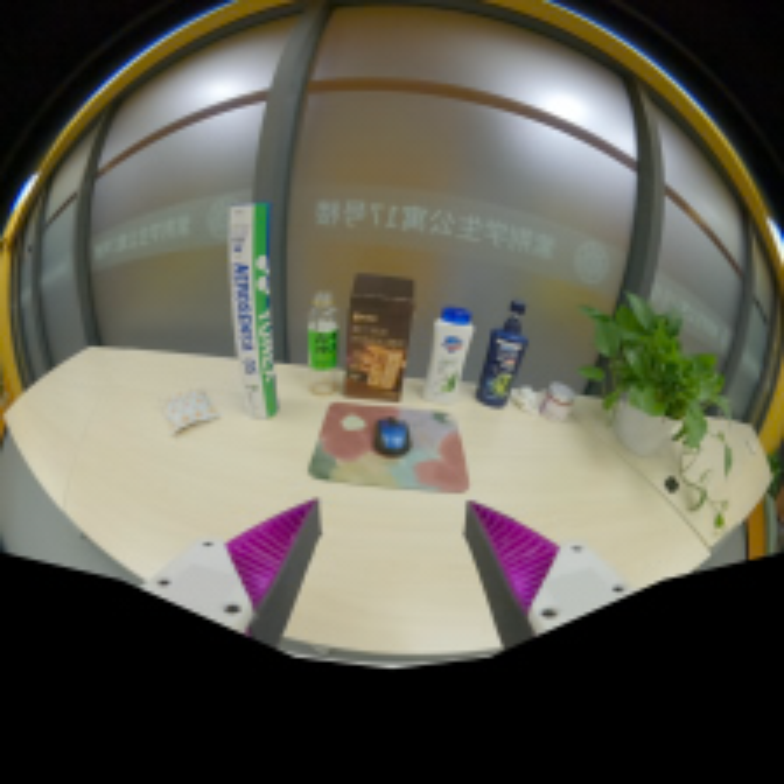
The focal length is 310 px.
will need to grip the brown box, how wide is it
Answer in cm. A rough figure will do. Digits only.
11
How far is the brown box at (383,309) from the dark blue bottle at (509,348) (cm)? A rough figure will do. Digits only.
26
